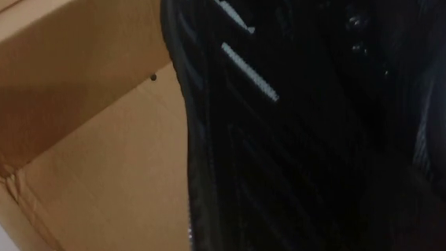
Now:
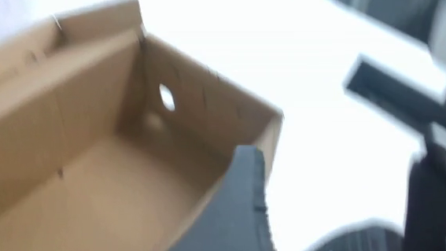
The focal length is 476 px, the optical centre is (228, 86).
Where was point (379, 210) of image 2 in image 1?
out of view
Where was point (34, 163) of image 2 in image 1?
[123, 64]
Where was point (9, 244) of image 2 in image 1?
[98, 160]
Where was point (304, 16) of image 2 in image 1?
out of view
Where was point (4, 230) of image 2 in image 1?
[92, 143]
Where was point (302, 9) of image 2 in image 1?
out of view
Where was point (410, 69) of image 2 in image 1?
out of view
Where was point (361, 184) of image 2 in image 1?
out of view
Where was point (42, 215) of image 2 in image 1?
[135, 128]
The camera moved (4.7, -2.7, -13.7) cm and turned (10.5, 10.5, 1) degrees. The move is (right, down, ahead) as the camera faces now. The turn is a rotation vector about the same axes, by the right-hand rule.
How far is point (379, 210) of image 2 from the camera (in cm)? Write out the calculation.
Match in image 1: out of view, so can't triangulate
Depth ≈ 59.7 cm
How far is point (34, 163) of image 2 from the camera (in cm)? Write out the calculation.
Match in image 1: (123, 64)
Lens distortion: small
With the camera's turn undone = (123, 64) rotated by (-10.5, -10.5, -1) degrees = (25, 156)
Disparity in x = 25 - 34 = -9 px, too small to triangulate
Depth ≈ 55.2 cm
